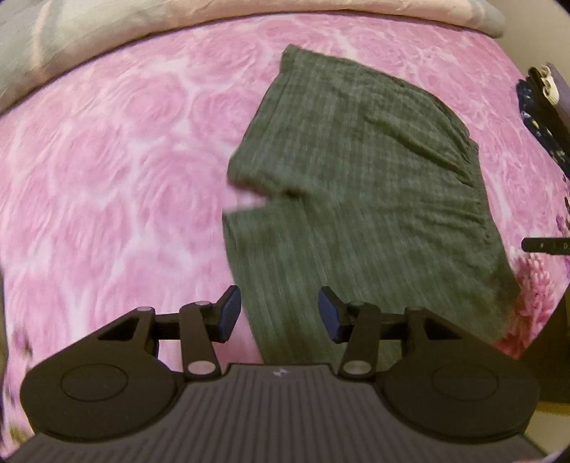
does the camera sit more than 26 in from the pink rose-print bedspread at (107, 171)
Reply YES or NO.
NO
What depth would a depth sensor at the camera report for the pale blanket at (88, 38)?
11.3 in
At what distance from the camera does the spot at pixel (203, 110) appear?
12.6 in
Depth-wise, the dark green ribbed garment at (357, 185) or the spot at pixel (290, 46): which comes first?
the dark green ribbed garment at (357, 185)
Would you say the spot at pixel (148, 71) lies more than 32 in from where the camera is? Reply YES or NO.
NO
Looking at this photo, what's the depth of the spot at pixel (482, 268)?
10.7 in
Need the camera-distance difference: the spot at pixel (376, 100) minus the spot at pixel (254, 276).
3.2 in
Estimate how far from the lens the spot at pixel (426, 160) is.
12.6 in
